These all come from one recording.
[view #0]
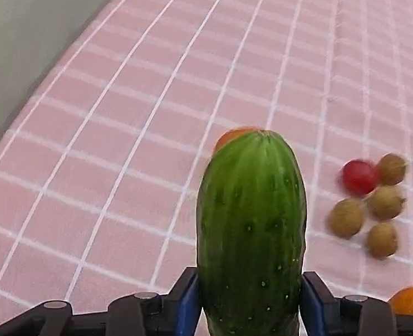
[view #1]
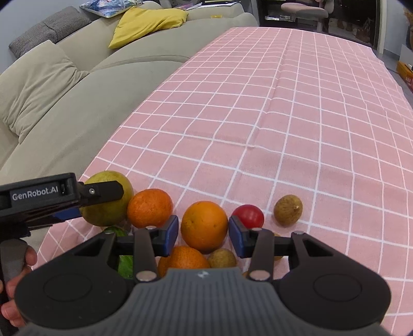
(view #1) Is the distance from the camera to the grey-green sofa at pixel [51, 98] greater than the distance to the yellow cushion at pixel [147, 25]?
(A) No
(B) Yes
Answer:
A
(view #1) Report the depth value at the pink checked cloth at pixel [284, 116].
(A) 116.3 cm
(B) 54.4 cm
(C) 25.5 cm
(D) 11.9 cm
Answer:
C
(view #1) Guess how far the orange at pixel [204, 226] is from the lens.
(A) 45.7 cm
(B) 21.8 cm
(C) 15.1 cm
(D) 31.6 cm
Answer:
C
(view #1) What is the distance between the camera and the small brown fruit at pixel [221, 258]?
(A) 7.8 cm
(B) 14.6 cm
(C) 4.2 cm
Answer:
B
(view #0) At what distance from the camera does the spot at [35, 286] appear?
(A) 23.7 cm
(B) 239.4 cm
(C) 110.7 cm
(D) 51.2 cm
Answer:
A
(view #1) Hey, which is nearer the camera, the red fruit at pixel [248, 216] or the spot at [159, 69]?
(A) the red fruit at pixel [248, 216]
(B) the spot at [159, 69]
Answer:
A
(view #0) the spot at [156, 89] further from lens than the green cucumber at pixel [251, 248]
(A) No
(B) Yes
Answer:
B
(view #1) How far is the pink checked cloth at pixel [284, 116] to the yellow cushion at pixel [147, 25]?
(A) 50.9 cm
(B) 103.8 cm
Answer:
B
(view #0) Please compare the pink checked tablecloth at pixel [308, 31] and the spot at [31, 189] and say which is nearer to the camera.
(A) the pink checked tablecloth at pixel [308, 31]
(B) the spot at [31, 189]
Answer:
B
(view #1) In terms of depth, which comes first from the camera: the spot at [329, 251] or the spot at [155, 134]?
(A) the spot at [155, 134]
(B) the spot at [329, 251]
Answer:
B
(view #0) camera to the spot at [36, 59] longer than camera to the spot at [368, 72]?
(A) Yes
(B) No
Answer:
B
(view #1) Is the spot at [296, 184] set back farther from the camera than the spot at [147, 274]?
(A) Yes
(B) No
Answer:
A
